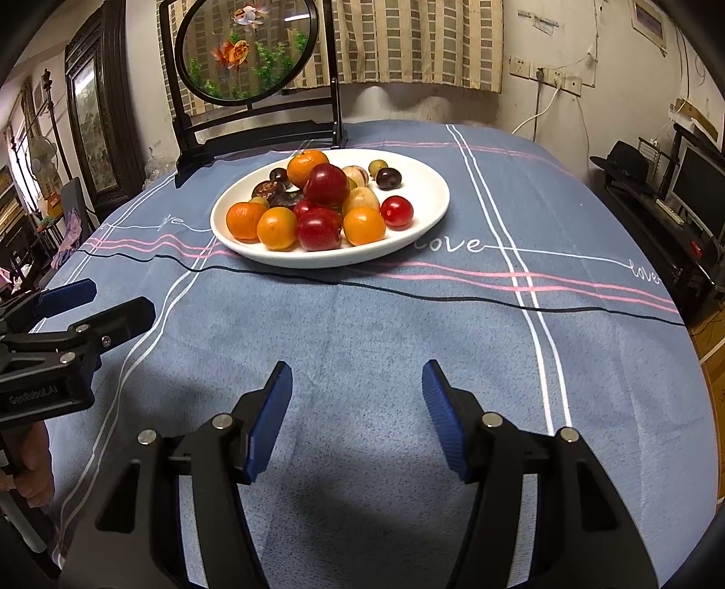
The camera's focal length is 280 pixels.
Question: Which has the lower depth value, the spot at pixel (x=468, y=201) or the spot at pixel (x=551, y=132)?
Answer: the spot at pixel (x=468, y=201)

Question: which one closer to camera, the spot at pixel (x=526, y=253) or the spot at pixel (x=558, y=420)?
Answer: the spot at pixel (x=558, y=420)

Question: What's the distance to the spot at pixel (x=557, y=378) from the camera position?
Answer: roughly 14.1 centimeters

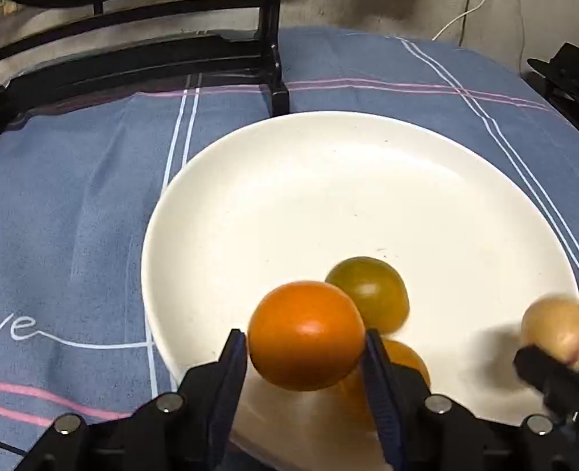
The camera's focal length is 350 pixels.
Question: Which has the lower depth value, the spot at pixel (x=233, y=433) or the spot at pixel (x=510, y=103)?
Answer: the spot at pixel (x=233, y=433)

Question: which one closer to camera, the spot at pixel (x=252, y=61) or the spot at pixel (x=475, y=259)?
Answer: the spot at pixel (x=475, y=259)

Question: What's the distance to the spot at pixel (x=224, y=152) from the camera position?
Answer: roughly 22.0 centimeters

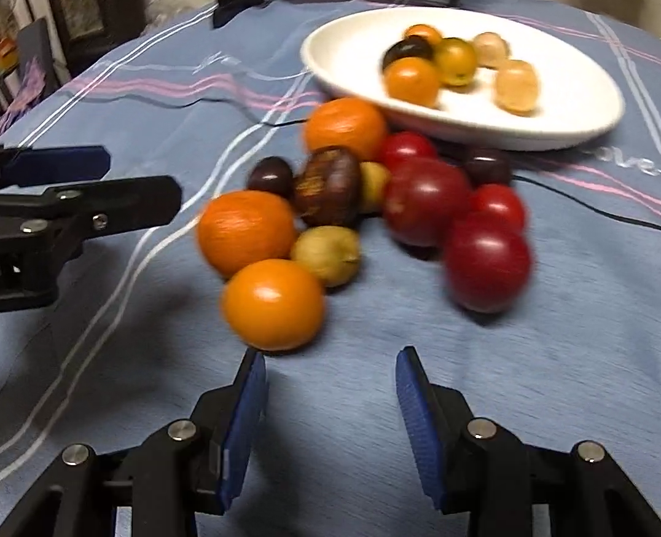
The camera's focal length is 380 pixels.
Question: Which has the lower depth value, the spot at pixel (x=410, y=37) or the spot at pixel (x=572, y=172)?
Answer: the spot at pixel (x=572, y=172)

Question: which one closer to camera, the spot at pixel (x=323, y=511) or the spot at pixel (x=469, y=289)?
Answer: the spot at pixel (x=323, y=511)

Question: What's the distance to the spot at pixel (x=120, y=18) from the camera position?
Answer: roughly 110.2 centimeters

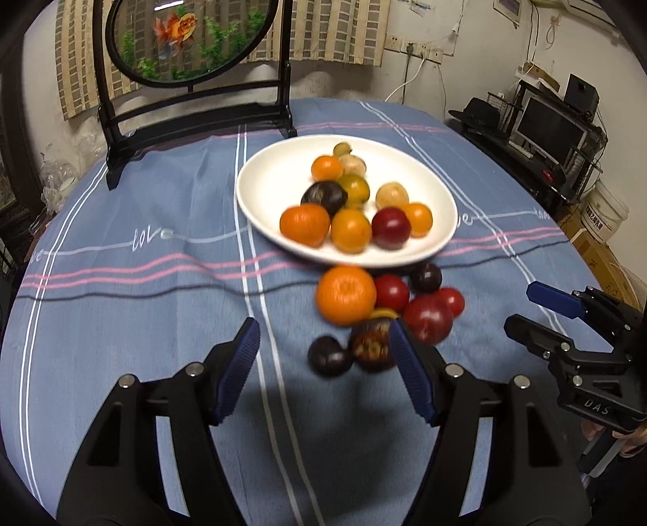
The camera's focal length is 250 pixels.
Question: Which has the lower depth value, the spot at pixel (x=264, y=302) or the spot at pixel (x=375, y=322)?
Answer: the spot at pixel (x=375, y=322)

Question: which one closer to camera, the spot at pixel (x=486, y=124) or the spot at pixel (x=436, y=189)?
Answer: the spot at pixel (x=436, y=189)

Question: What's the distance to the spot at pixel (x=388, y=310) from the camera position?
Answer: roughly 18.2 centimeters

